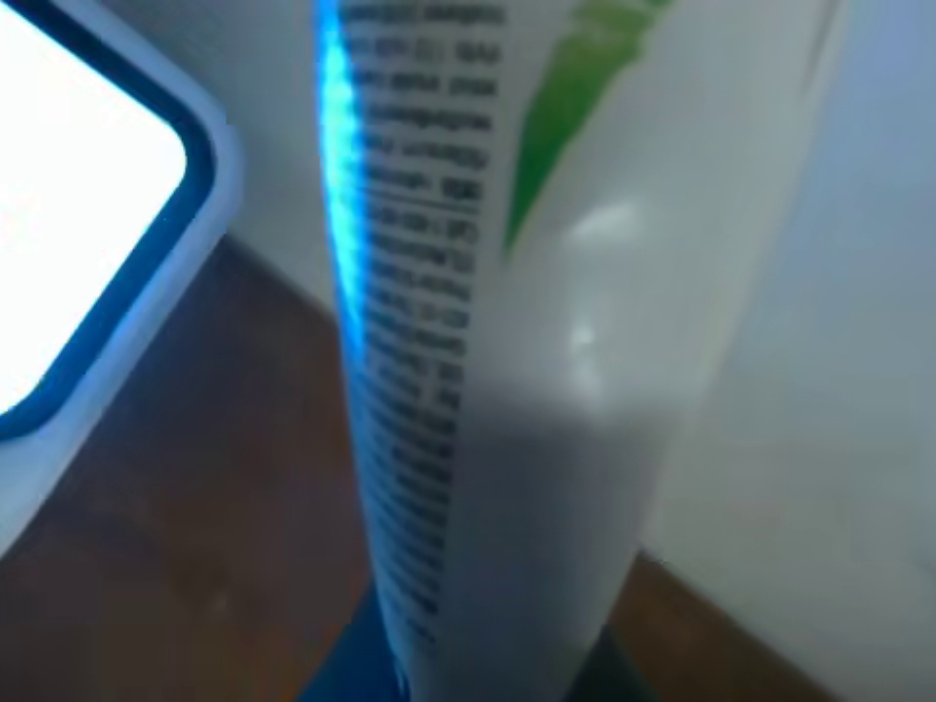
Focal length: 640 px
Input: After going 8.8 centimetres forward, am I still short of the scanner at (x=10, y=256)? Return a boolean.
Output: false
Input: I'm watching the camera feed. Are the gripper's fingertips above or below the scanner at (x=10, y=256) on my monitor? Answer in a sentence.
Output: The gripper's fingertips appear below the scanner at (x=10, y=256) in the photo.
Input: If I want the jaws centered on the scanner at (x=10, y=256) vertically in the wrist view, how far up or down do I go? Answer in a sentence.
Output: In the end effector frame, the vertical misalignment between the approach axis and the scanner at (x=10, y=256) is 3.4 centimetres up.
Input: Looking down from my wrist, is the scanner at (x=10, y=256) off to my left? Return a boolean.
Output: true
